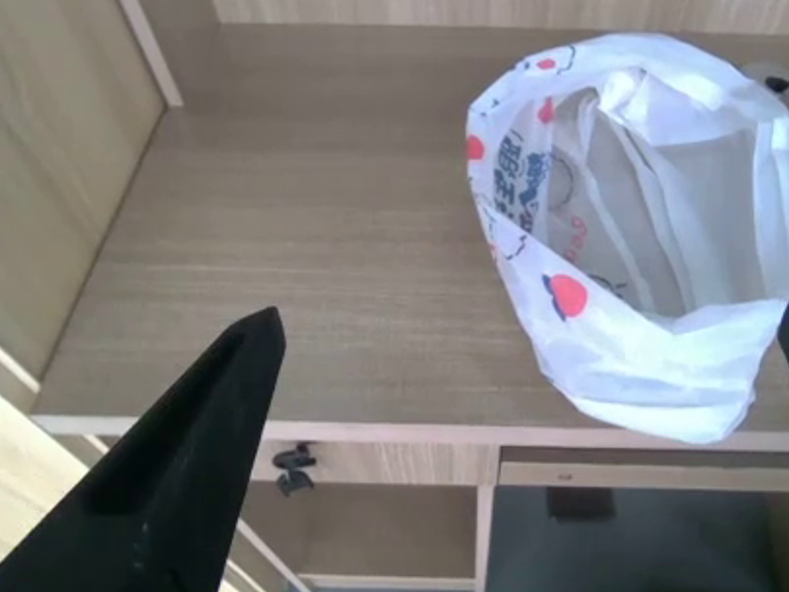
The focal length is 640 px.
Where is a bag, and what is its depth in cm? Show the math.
Position in the image: (665, 222)
Endpoints: (580, 44), (744, 419)
Apparent span = √((744 − 580)² + (419 − 44)²) = 409 px
Real span ≈ 29.4 cm
Depth = focal length × real span ÷ apparent span = 640 × 29.4 ÷ 409 = 46.0 cm
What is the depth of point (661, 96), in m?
0.53
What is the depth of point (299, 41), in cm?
65.3
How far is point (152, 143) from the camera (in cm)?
56.5
